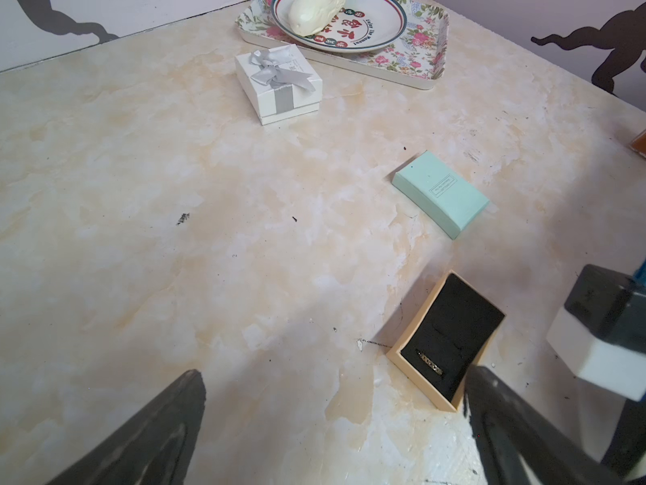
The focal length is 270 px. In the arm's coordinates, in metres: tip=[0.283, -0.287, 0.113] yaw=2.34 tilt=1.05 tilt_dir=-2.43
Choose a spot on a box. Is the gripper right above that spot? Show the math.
Box: at (278, 100)
Going straight down, the gripper lands at: (318, 401)
Error right in the picture ≈ -0.049 m
Error up in the picture ≈ 0.257 m
Picture right, in the arm's axes = (cos(yaw), sin(yaw)) = (cos(2.34), sin(2.34)) = (-0.696, 0.718)
Picture up, in the arm's axes = (-sin(yaw), cos(yaw)) = (-0.718, -0.696)
Move = error right * picture right + error up * picture up = -0.049 * (-0.696, 0.718) + 0.257 * (-0.718, -0.696) = (-0.150, -0.214) m
Goal = tip + move = (0.283, -0.287) + (-0.150, -0.214) = (0.133, -0.501) m
Length of the move = sqrt((-0.150)^2 + (-0.214)^2) = 0.261 m
Lined up (within 0.02 m)? 0.261 >= 0.02, so no
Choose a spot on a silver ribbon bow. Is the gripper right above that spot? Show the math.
Silver ribbon bow: at (276, 76)
Going straight down, the gripper lands at: (318, 401)
Error right in the picture ≈ -0.053 m
Error up in the picture ≈ 0.275 m
Picture right, in the arm's axes = (cos(yaw), sin(yaw)) = (cos(2.34), sin(2.34)) = (-0.696, 0.718)
Picture up, in the arm's axes = (-sin(yaw), cos(yaw)) = (-0.718, -0.696)
Move = error right * picture right + error up * picture up = -0.053 * (-0.696, 0.718) + 0.275 * (-0.718, -0.696) = (-0.161, -0.229) m
Goal = tip + move = (0.283, -0.287) + (-0.161, -0.229) = (0.122, -0.516) m
Length of the move = sqrt((-0.161)^2 + (-0.229)^2) = 0.280 m
Lined up (within 0.02 m)? 0.280 >= 0.02, so no
